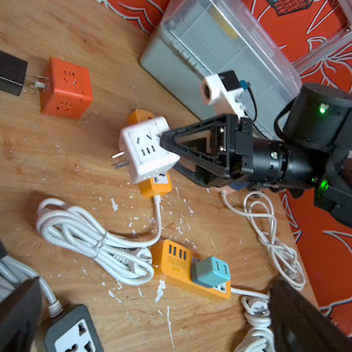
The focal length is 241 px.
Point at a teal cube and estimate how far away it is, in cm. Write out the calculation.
Location: (209, 270)
Edge pixels: (191, 275), (229, 270)
Span in pixels = √((229 − 191)² + (275 − 270)²) = 38 px
Real span ≈ 5.9 cm
Distance from the camera = focal length × real span / span in pixels = 241 × 5.9 / 38 = 37.4 cm
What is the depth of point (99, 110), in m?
0.44
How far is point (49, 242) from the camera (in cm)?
28.0
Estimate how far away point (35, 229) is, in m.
0.29
